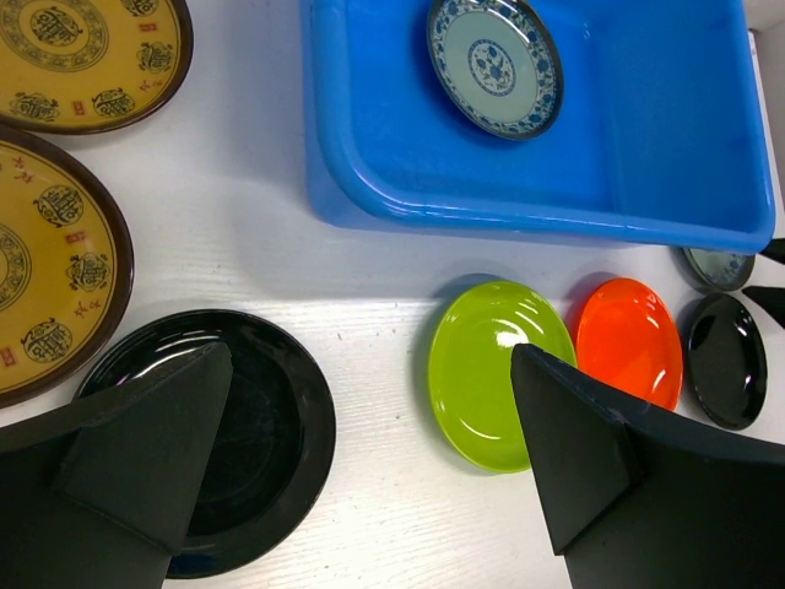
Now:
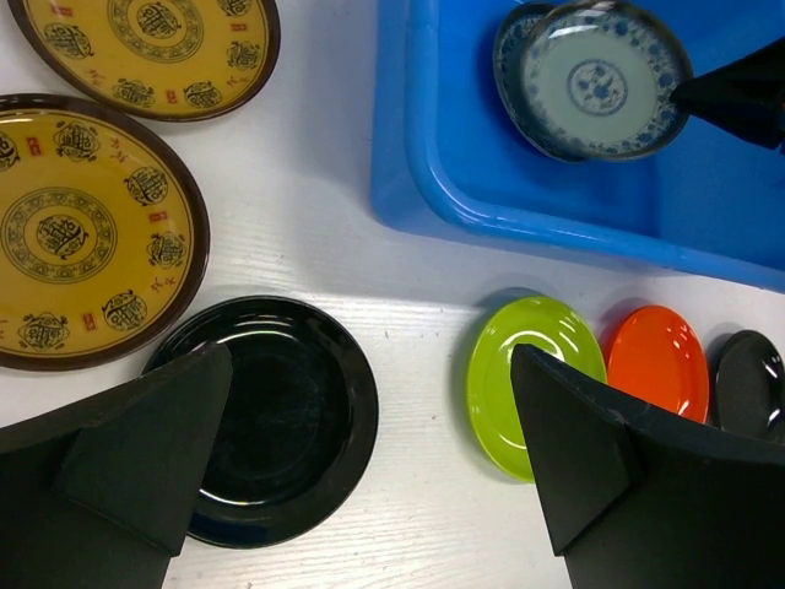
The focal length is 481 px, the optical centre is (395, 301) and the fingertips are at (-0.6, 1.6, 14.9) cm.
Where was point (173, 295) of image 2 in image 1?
[99, 318]
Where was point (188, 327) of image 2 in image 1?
[118, 350]
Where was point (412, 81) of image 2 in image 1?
[321, 69]
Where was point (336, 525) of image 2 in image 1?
[303, 540]
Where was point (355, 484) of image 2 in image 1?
[316, 495]
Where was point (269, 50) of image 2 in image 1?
[182, 50]
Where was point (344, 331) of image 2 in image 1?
[289, 339]
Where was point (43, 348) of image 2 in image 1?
out of view
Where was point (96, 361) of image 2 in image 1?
[19, 397]
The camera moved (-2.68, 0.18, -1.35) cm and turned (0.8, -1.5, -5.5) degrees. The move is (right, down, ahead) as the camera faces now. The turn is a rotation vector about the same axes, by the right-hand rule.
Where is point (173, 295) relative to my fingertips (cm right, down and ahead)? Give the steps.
Same point in image 1: (99, 318)
Lens distortion: small
Without the rotation = (99, 318) rotated by (-0.8, 1.5, 5.5) degrees = (115, 297)
Parallax in x = 115 - 173 = -58 px
Pixels from centre = 115 - 395 = -280 px
Depth = (focal length * move right - pixels from centre * move ahead) / parallax = (481 * (-2.68) - (-280) * (-1.35)) / (-58) = (-1289.08 - 378) / (-58) = -1667.08 / (-58) = 28.7 cm
Right of the camera = (x - centre x) * depth / focal length = (173 - 395) * 28.7 / 481 = -13.2 cm
Down from the camera = (y - centre y) * depth / focal length = (295 - 301) * 28.7 / 481 = -0.4 cm
From the fingertips = (right, down, depth) - fingertips = (-13.2, -0.4, 28.7) - (-0.6, 1.6, 14.9) = (-12.6, -2.0, 13.8) cm
Is that point where the fingertips would close? no
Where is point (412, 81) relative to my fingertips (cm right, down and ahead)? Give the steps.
Same point in image 1: (321, 69)
Lens distortion: small
Without the rotation = (321, 69) rotated by (-0.8, 1.5, 5.5) degrees = (356, 73)
Parallax in x = 356 - 412 = -56 px
Pixels from centre = 356 - 395 = -39 px
Depth = (focal length * move right - pixels from centre * move ahead) / parallax = (481 * (-2.68) - (-39) * (-1.35)) / (-56) = (-1289.08 - 52.65) / (-56) = -1341.73 / (-56) = 24.0 cm
Right of the camera = (x - centre x) * depth / focal length = (412 - 395) * 24.0 / 481 = 0.8 cm
Down from the camera = (y - centre y) * depth / focal length = (81 - 301) * 24.0 / 481 = -11.0 cm
From the fingertips = (right, down, depth) - fingertips = (0.8, -11.0, 24.0) - (-0.6, 1.6, 14.9) = (1.4, -12.6, 9.1) cm
Is that point where the fingertips would close? no
